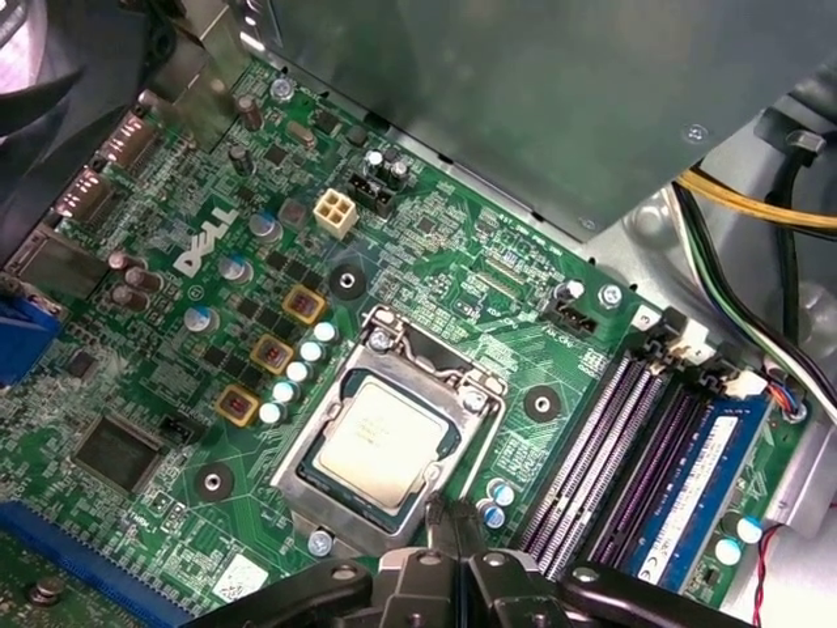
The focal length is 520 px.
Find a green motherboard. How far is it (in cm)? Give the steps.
Position in the image: (472, 275)
Endpoints: (157, 589), (424, 162)
Size in the image = sqrt((424 - 157)^2 + (589 - 162)^2) = 504 px
Actual size ≈ 15.9 cm
Depth = focal length * actual size / size in the image = 520 * 15.9 / 504 = 16.4 cm
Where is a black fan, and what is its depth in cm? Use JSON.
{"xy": [76, 59], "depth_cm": 10.9}
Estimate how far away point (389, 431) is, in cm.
15.8
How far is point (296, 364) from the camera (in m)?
0.157
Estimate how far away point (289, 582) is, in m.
0.095
